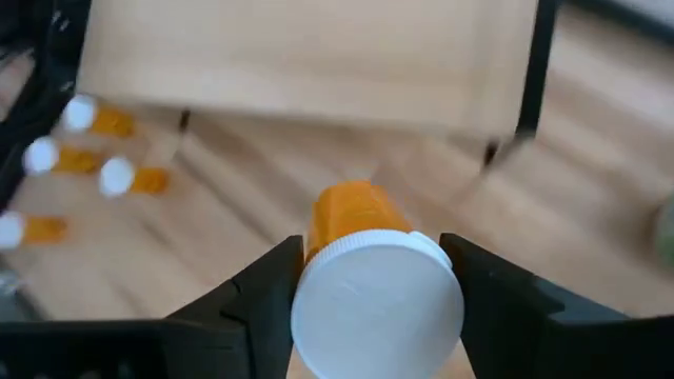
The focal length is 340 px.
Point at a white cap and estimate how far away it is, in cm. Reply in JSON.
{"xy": [377, 316], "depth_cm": 8.8}
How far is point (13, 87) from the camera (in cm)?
54.6
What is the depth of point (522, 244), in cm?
35.1
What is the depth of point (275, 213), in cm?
42.4
